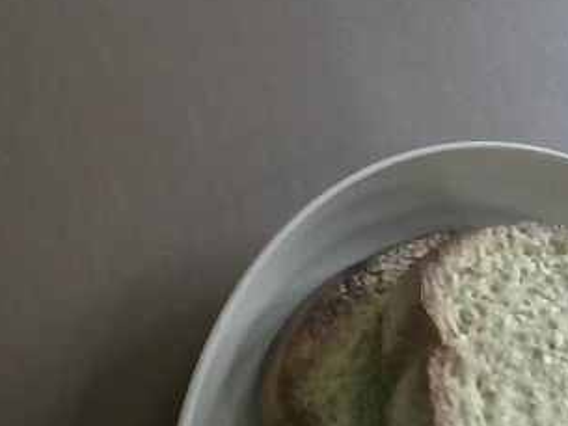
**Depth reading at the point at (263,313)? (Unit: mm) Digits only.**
202

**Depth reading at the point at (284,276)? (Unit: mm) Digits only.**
205

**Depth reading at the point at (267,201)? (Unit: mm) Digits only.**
227

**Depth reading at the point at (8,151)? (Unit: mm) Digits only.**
202

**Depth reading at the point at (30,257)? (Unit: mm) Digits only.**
196

